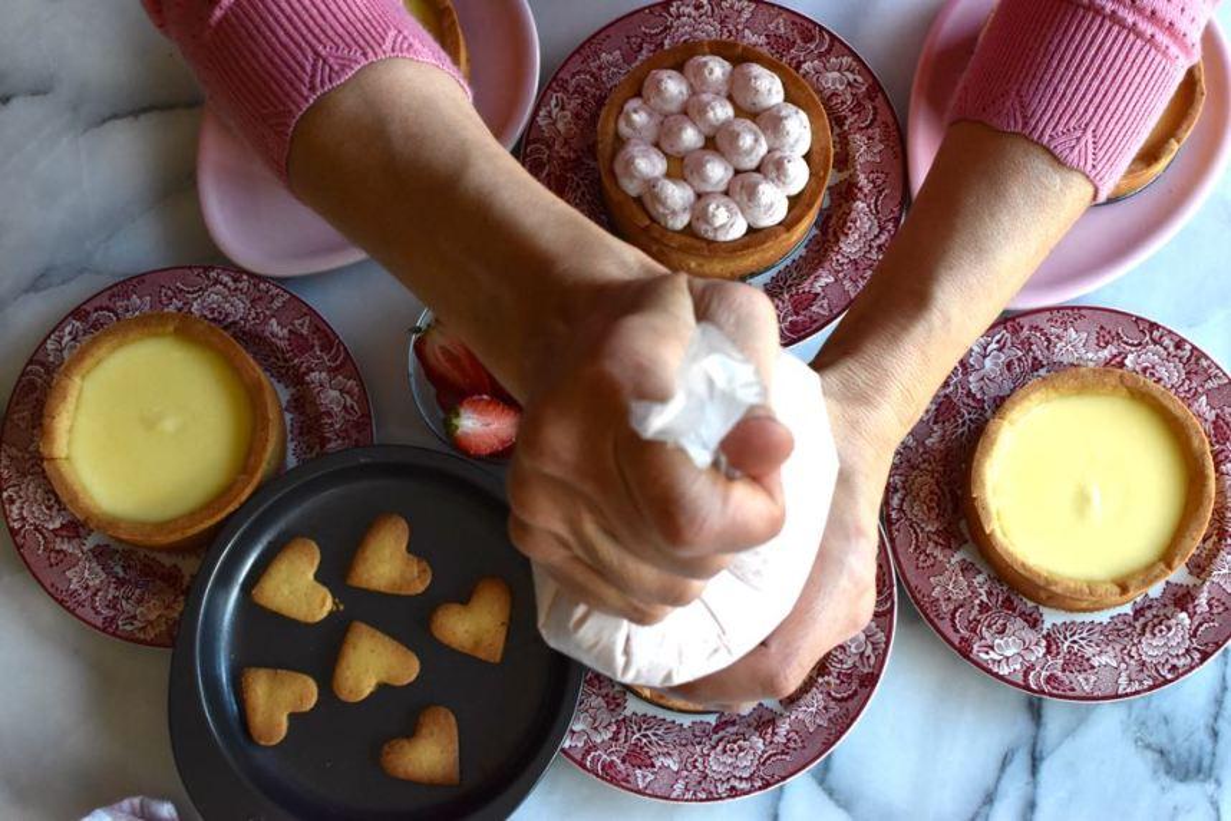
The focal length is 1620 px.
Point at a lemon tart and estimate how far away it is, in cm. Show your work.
Pixel: (1089, 488)
Endpoints: (989, 560), (1192, 416)
Size in the image = √((1192 − 989)² + (560 − 416)²) = 249 px
Real size ≈ 10.8 cm
Depth = focal length × real size ÷ size in the image = 1620 × 10.8 ÷ 249 = 70.3 cm
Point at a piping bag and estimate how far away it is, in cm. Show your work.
Pixel: (752, 567)
Endpoints: (643, 682), (789, 355)
Size in the image = √((789 − 643)² + (682 − 355)²) = 358 px
Real size ≈ 11.6 cm
Depth = focal length × real size ÷ size in the image = 1620 × 11.6 ÷ 358 = 52.5 cm
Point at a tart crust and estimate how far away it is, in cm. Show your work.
Pixel: (1125, 583)
Endpoints: (1007, 583), (1177, 399)
Size in the image = √((1177 − 1007)² + (583 − 399)²) = 251 px
Real size ≈ 10.6 cm
Depth = focal length × real size ÷ size in the image = 1620 × 10.6 ÷ 251 = 68.4 cm
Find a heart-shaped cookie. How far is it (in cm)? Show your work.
Pixel: (477, 622)
Endpoints: (449, 646), (511, 593)
Size in the image = √((511 − 449)² + (646 − 593)²) = 82 px
Real size ≈ 3.5 cm
Depth = focal length × real size ÷ size in the image = 1620 × 3.5 ÷ 82 = 69.1 cm
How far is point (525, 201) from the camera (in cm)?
52.8
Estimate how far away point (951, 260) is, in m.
0.595
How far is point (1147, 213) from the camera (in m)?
0.722
